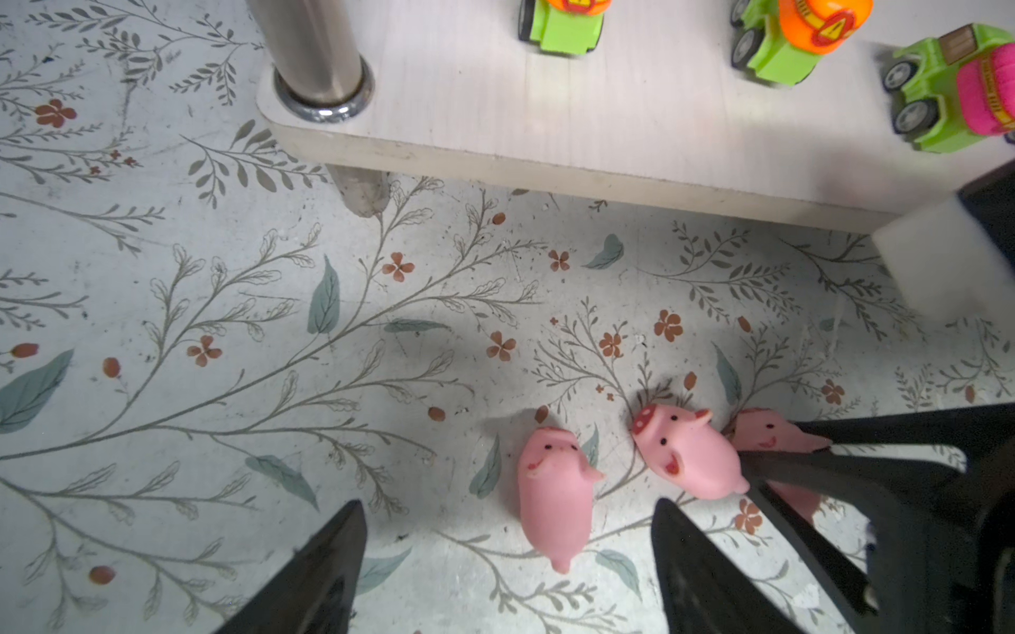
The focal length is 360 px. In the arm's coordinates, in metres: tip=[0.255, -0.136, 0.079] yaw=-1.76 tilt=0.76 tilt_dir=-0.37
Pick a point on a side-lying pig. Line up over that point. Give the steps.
Side-lying pig: pixel (551, 494)
Going straight down, the gripper lands at: (479, 484)
Offset right in the picture ≈ 0.026 m
Offset up in the picture ≈ -0.001 m
Picture right, in the arm's axes = (cos(yaw), sin(yaw)) = (cos(-1.76), sin(-1.76)) = (-0.188, -0.982)
Picture up, in the arm's axes = (-sin(yaw), cos(yaw)) = (0.982, -0.188)
Move = offset right · picture right + offset up · picture up = 0.026 · (-0.188, -0.982) + (-0.001) · (0.982, -0.188) = (-0.006, -0.025) m
Goal = tip + move = (0.255, -0.136) + (-0.006, -0.025) = (0.249, -0.161) m
Distance to move = √((-0.006)² + (-0.025)²) = 0.026 m
Lined up before moving (within 0.02 m)? 0.026 ≥ 0.02, so no
